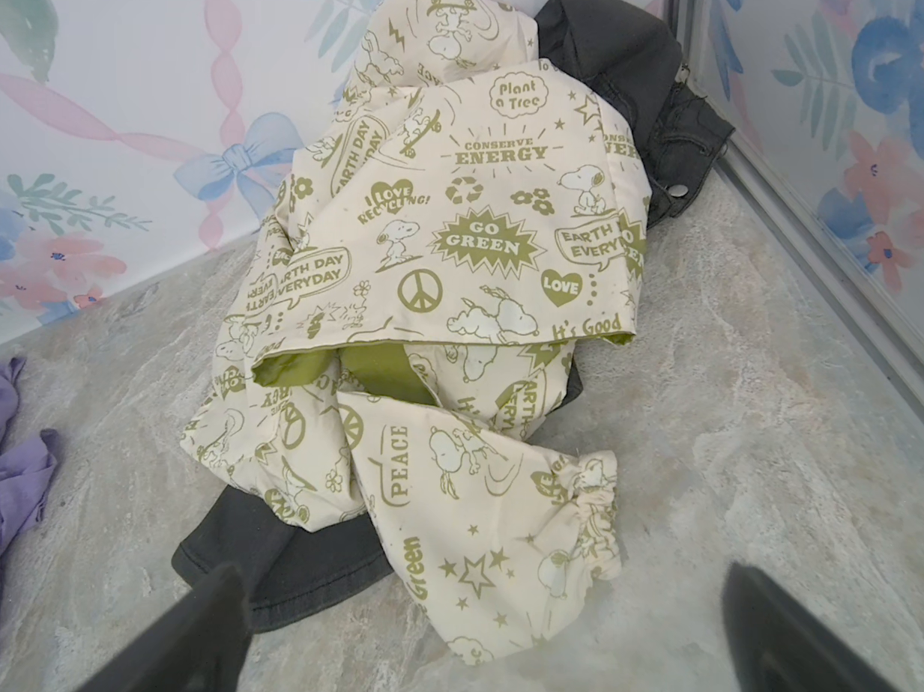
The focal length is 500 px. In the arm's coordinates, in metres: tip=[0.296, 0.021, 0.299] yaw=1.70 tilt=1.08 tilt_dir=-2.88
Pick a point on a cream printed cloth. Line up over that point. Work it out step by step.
Cream printed cloth: at (452, 242)
Where the gripper would land: (591, 646)
Gap right in the picture ≈ -0.063 m
Gap up in the picture ≈ 0.230 m
Picture right, in the arm's axes = (cos(yaw), sin(yaw)) = (cos(1.70), sin(1.70)) = (-0.129, 0.992)
Picture up, in the arm's axes = (-sin(yaw), cos(yaw)) = (-0.992, -0.129)
Move = gap right · picture right + gap up · picture up = -0.063 · (-0.129, 0.992) + 0.230 · (-0.992, -0.129) = (-0.220, -0.092) m
New position = tip + move = (0.296, 0.021) + (-0.220, -0.092) = (0.076, -0.071) m
Length of the move = √((-0.220)² + (-0.092)²) = 0.238 m
Already lined up (within 0.02 m)? 0.238 ≥ 0.02, so no
